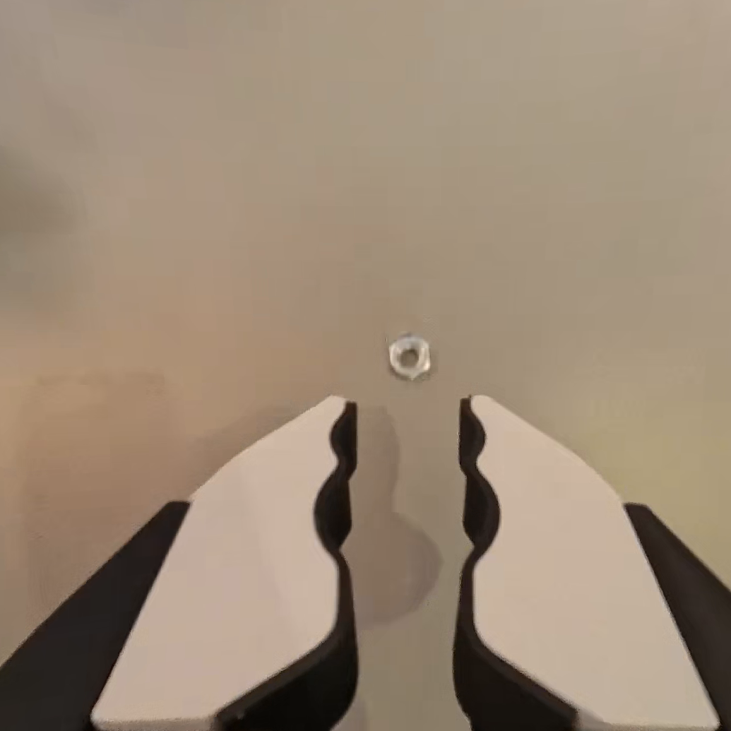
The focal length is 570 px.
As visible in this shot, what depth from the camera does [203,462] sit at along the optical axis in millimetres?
199

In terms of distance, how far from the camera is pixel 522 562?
7.8 cm

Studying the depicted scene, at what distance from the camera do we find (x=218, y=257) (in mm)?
210

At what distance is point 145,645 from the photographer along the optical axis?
0.224 ft

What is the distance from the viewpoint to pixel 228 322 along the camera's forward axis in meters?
0.206

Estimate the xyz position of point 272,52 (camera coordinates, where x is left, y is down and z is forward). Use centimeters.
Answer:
(3.0, -10.5, 22.0)

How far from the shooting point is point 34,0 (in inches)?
8.93

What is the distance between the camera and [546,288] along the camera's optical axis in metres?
0.202

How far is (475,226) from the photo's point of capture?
0.207 meters

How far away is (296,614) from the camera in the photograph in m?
0.071
